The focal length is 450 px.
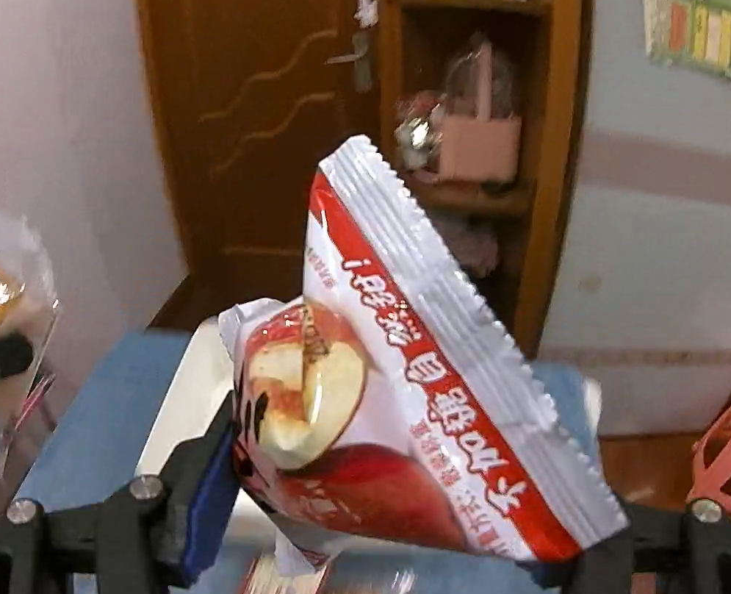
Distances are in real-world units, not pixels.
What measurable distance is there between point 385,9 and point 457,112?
1.754 feet

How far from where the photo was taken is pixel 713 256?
0.793 meters

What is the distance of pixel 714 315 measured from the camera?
34.52 inches

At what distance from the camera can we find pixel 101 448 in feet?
1.476

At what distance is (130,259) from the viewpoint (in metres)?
1.440

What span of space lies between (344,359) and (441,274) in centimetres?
2.2

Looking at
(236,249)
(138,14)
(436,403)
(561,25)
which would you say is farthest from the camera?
(236,249)

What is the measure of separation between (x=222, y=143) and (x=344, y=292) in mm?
1602

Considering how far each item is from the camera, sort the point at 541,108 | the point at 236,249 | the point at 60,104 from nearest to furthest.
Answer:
the point at 541,108 → the point at 60,104 → the point at 236,249

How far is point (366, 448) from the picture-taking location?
0.237 ft

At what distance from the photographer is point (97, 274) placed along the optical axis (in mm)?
1268

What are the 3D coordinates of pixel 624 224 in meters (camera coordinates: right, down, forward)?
(0.527, -0.143, 0.798)

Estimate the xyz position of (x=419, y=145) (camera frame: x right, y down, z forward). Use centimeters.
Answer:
(14.6, -40.7, 116.2)

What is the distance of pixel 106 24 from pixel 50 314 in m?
1.443

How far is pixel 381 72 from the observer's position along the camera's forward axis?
1.259 meters

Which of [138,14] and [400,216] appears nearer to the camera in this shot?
[400,216]

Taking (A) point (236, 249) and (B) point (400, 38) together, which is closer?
(B) point (400, 38)

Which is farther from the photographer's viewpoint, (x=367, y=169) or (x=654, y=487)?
(x=654, y=487)

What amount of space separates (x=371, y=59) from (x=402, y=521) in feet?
4.623

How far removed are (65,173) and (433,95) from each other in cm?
111.7

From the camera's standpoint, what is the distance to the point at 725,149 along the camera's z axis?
25.76 inches

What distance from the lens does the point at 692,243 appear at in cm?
78.8

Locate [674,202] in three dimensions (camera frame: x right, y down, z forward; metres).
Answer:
(0.632, -0.187, 0.746)
